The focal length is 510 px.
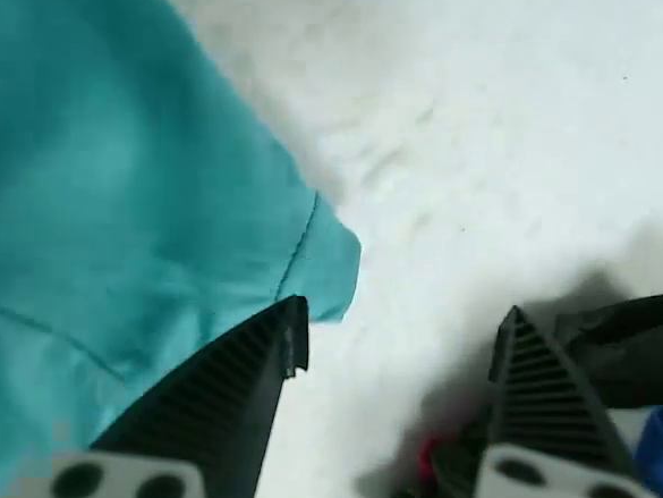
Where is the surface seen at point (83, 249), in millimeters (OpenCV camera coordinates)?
(-90, 0, 187)

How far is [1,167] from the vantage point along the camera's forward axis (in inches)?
6.87

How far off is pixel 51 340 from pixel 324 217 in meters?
0.110

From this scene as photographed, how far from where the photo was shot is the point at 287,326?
124 mm

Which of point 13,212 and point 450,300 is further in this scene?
point 450,300

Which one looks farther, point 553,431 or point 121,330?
point 121,330

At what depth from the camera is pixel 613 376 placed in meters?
0.201

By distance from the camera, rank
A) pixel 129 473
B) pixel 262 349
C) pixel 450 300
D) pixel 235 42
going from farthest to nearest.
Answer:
1. pixel 450 300
2. pixel 235 42
3. pixel 262 349
4. pixel 129 473

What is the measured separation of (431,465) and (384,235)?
99 millimetres

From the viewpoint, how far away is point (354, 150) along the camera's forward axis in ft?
0.636

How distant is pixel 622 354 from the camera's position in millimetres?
203

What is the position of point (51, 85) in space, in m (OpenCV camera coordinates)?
(-0.093, -0.054, 0.171)

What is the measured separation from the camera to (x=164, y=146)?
0.591ft

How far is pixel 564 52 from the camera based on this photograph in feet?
0.647

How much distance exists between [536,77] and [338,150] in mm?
82

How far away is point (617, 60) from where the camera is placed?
20.1cm

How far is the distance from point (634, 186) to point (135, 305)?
0.687 ft

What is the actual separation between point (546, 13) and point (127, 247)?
0.180 m

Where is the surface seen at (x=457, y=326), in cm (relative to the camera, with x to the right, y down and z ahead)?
(5.4, 3.3, 22.0)

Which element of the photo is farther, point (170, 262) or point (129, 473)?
point (170, 262)

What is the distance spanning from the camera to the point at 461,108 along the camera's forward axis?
0.196 metres

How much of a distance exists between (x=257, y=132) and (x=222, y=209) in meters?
0.031

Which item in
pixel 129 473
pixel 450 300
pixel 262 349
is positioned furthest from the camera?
pixel 450 300
